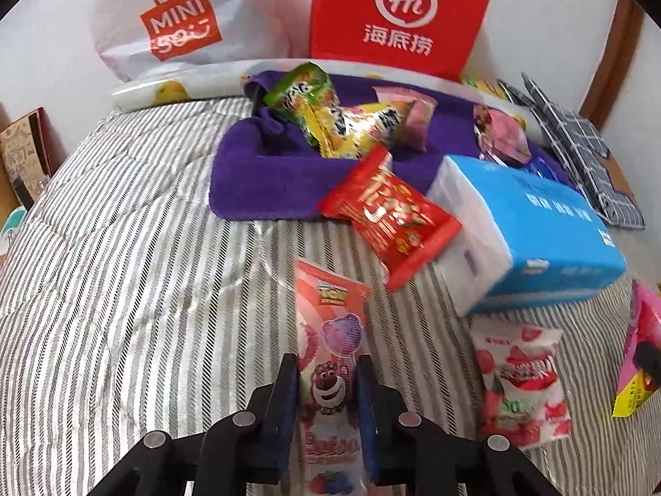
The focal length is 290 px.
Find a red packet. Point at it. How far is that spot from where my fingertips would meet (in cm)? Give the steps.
Where the fingertips would meet: pixel (326, 365), depth ≈ 13.1 cm
Red packet: pixel (407, 230), depth ≈ 15.2 cm
Forward = object depth − fingertip depth = 15.2 − 13.1 = 2.1 cm
Right of the fingertips ≈ 4.3 cm
Down from the fingertips ≈ -6.6 cm
Total distance = √(forward² + right² + down²) = √(2.1² + 4.3² + (-6.6)²) = 8.2 cm
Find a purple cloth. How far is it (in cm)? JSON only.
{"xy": [269, 174], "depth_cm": 16.0}
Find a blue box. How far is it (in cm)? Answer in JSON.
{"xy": [531, 242], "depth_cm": 11.8}
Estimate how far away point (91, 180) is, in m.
0.193
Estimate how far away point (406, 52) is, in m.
0.298
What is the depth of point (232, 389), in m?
0.122
